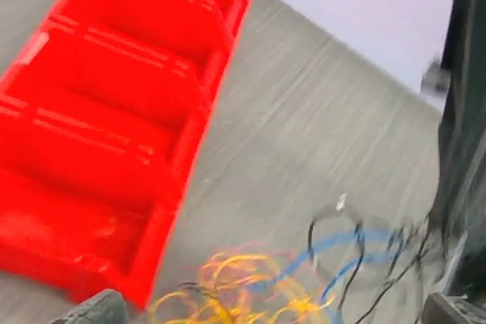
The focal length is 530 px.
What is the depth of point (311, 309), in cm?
54.1
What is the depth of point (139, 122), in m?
0.58
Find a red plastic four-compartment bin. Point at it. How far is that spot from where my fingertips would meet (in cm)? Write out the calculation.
Where the fingertips would meet: pixel (280, 303), depth ~ 14.9 cm
Red plastic four-compartment bin: pixel (50, 199), depth ~ 49.6 cm
Forward = object depth - fingertip depth = 49.6 - 14.9 = 34.7 cm
Right of the fingertips ~ -22.5 cm
Down from the fingertips ~ -5.5 cm
Distance = sqrt(forward**2 + right**2 + down**2) = sqrt(34.7**2 + (-22.5)**2 + (-5.5)**2) = 41.7 cm
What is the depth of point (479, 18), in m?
0.18
